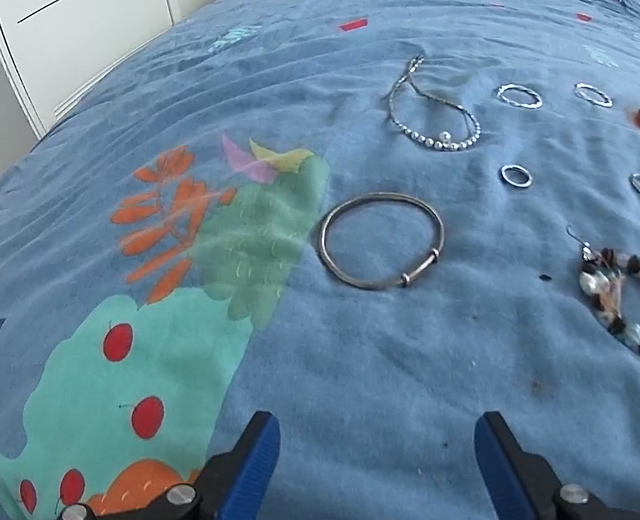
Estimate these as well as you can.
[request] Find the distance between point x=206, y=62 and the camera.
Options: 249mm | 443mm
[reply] 443mm
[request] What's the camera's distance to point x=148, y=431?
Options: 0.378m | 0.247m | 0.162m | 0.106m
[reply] 0.162m
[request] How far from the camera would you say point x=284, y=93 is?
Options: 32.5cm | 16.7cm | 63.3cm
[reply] 32.5cm
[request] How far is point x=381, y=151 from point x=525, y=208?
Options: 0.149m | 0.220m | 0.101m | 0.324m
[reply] 0.101m
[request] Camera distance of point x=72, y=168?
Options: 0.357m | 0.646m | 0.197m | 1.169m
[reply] 0.357m
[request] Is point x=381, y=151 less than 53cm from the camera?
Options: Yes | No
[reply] Yes
